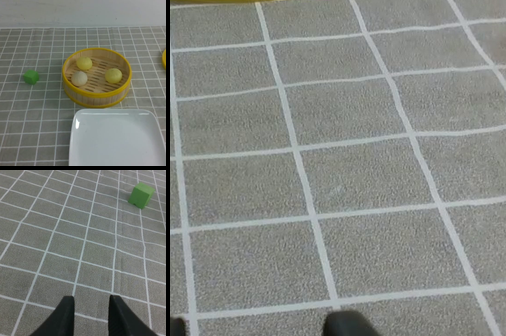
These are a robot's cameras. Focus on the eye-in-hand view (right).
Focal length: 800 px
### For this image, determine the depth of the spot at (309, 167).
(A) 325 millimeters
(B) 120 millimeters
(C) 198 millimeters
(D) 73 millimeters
A

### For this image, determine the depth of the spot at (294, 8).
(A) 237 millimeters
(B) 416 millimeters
B

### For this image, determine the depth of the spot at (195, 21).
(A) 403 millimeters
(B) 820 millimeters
A

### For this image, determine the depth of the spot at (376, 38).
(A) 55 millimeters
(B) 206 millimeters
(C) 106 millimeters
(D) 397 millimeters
D

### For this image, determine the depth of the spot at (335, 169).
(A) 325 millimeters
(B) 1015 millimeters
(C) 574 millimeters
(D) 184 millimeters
A

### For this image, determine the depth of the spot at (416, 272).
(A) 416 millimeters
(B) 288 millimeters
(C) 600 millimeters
B

